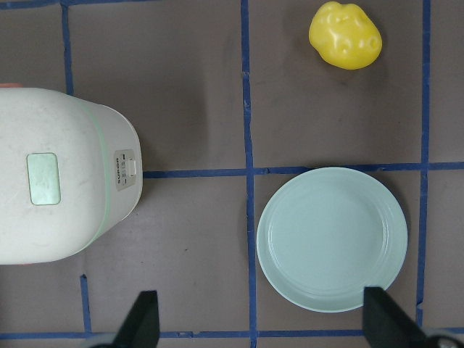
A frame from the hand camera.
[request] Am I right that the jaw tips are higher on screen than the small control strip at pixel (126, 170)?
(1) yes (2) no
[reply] 2
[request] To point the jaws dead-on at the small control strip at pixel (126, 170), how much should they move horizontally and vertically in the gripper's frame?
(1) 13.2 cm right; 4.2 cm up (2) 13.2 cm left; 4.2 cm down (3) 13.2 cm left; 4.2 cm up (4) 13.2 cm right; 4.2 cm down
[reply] 3
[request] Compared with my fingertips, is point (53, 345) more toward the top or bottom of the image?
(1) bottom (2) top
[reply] 1
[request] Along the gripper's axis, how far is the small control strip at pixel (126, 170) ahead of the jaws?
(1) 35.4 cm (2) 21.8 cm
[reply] 2
